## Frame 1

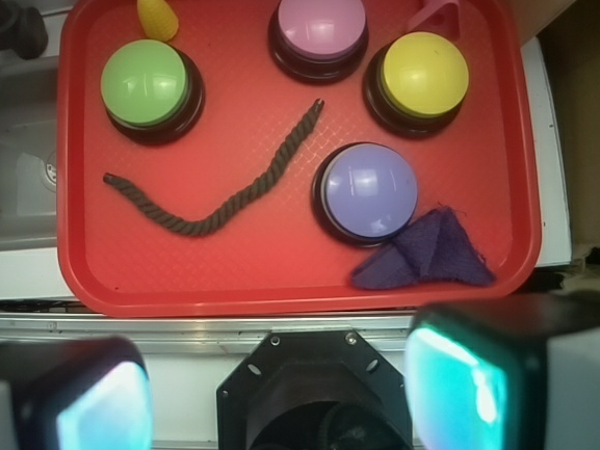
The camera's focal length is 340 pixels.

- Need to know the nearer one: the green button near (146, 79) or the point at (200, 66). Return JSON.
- {"estimate": "green button near (146, 79)"}
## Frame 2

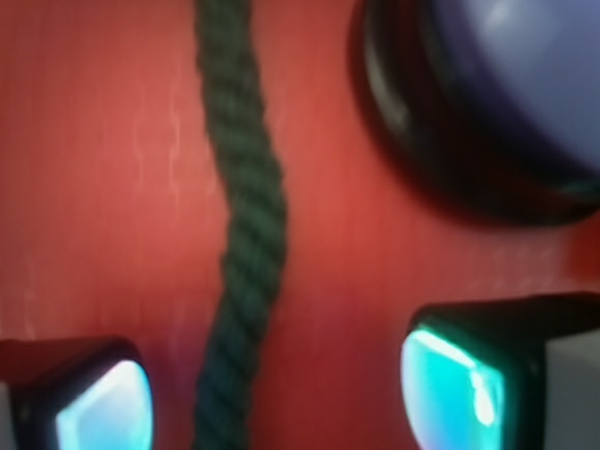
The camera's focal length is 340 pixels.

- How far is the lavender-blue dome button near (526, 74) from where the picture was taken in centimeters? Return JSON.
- {"estimate_cm": 6.5}
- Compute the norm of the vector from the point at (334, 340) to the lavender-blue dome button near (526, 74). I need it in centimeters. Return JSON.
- {"estimate_cm": 7.4}
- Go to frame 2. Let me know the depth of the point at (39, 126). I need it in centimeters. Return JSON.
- {"estimate_cm": 8.4}
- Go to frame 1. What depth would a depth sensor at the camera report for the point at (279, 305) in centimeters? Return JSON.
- {"estimate_cm": 27.9}
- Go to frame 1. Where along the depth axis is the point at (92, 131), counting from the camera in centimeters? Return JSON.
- {"estimate_cm": 29.2}
